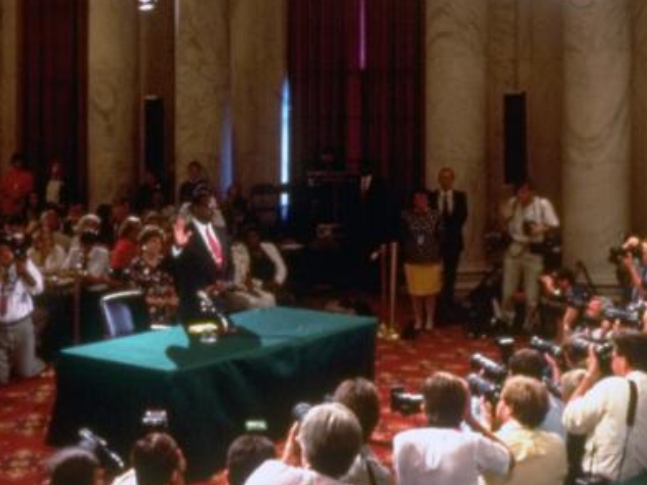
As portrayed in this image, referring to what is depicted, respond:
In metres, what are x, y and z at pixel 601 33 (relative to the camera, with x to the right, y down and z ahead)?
(2.68, -2.00, 11.67)

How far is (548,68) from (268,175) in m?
3.64

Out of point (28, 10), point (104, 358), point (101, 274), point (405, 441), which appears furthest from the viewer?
point (28, 10)

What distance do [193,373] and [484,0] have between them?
6.97 m

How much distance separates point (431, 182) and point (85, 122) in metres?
6.00

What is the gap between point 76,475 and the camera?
3.57 m

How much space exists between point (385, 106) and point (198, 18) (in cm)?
255

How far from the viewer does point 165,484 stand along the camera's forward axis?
13.5 feet

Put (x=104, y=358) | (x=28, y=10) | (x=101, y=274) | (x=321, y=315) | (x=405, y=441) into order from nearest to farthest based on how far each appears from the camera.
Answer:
(x=405, y=441) < (x=104, y=358) < (x=321, y=315) < (x=101, y=274) < (x=28, y=10)

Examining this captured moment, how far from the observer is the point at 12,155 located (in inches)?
641

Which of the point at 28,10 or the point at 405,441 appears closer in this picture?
the point at 405,441

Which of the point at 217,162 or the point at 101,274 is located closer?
the point at 101,274

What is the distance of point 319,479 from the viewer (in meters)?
3.47

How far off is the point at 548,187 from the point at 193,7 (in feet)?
14.3

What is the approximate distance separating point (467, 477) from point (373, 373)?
474 centimetres

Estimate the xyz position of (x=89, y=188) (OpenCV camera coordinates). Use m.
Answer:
(-2.80, -0.63, 14.65)

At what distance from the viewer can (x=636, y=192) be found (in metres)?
12.5

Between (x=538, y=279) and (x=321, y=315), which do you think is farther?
(x=538, y=279)

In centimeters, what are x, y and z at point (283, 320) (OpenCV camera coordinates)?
(-28, 55, 842)

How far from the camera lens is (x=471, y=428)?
515cm

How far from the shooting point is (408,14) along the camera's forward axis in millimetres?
14392

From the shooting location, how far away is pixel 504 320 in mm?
11508

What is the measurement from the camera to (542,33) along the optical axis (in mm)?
13150
